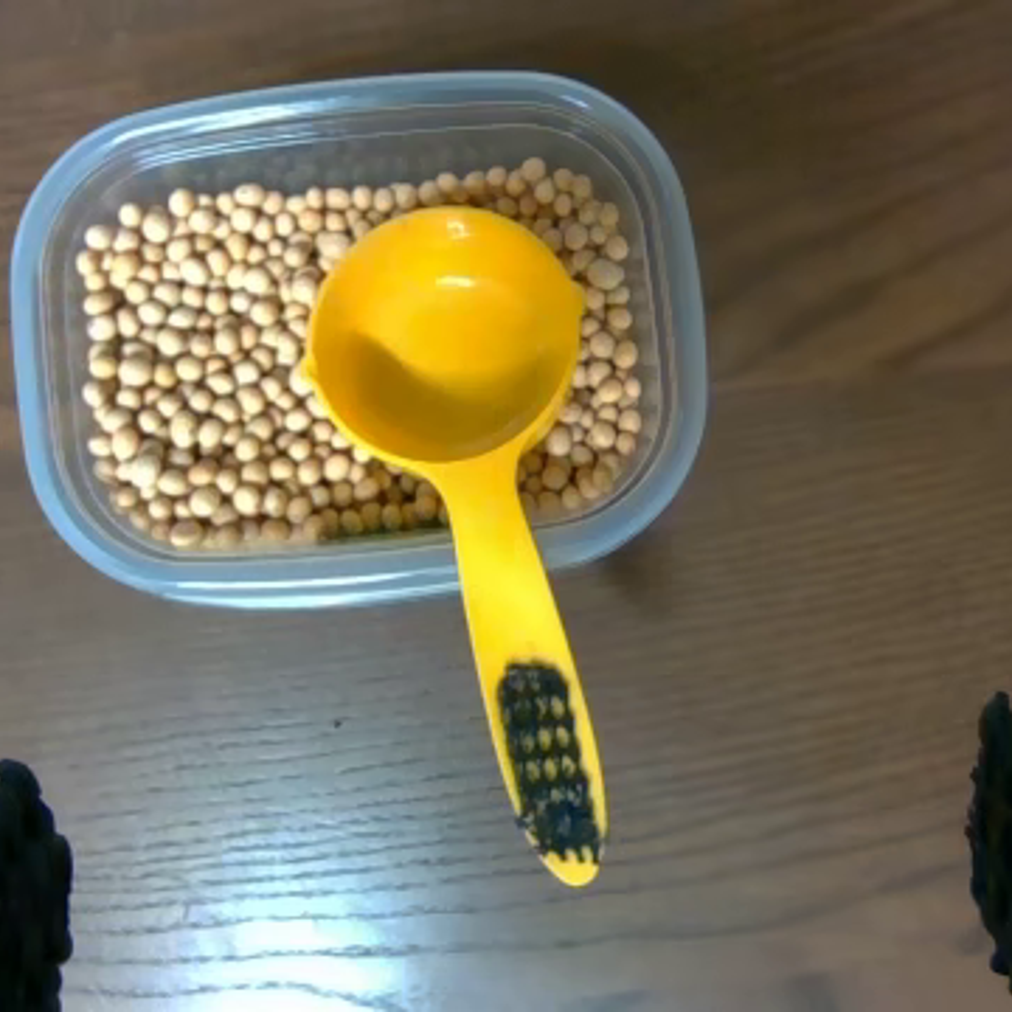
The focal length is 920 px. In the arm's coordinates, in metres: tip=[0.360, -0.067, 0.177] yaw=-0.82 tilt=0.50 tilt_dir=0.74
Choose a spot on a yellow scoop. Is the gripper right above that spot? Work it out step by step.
Yellow scoop: at (448, 355)
Where the gripper would land: (483, 692)
Gap right in the picture ≈ -0.009 m
Gap up in the picture ≈ 0.080 m
Picture right, in the arm's axes = (cos(yaw), sin(yaw)) = (cos(-0.82), sin(-0.82)) = (0.682, -0.731)
Picture up, in the arm's axes = (-sin(yaw), cos(yaw)) = (0.731, 0.682)
Move = gap right × picture right + gap up × picture up = -0.009 × (0.682, -0.731) + 0.080 × (0.731, 0.682) = (0.052, 0.061) m
Goal = tip + move = (0.360, -0.067) + (0.052, 0.061) = (0.412, -0.006) m
Distance to move = √(0.052² + 0.061²) = 0.080 m
Lined up (within 0.02 m)? 0.080 ≥ 0.02, so no
